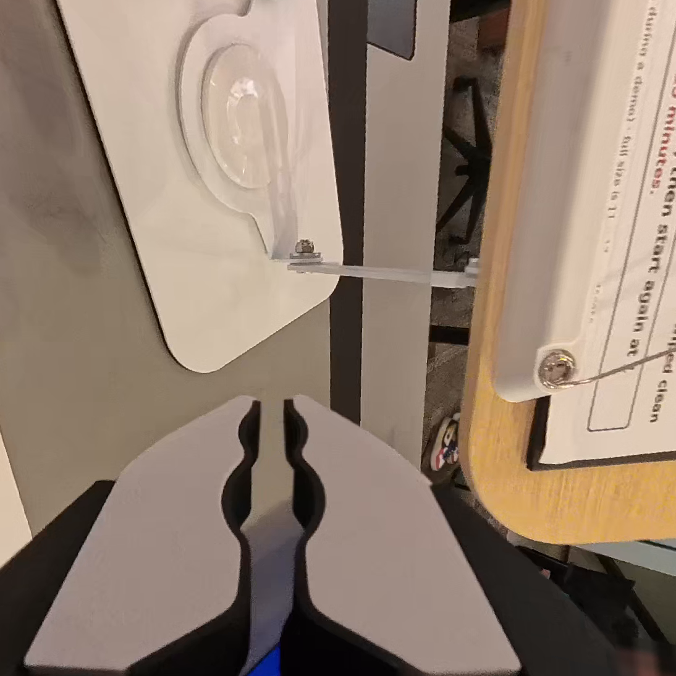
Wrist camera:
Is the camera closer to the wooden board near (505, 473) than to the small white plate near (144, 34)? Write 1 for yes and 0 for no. 1
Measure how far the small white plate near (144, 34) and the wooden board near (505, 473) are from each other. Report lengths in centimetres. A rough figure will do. 23 centimetres
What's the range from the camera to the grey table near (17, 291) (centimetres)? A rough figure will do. 19 centimetres
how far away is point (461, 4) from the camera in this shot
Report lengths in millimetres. 1852 millimetres
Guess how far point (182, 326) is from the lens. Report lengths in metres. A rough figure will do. 0.25 metres
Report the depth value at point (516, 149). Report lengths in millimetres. 166 millimetres
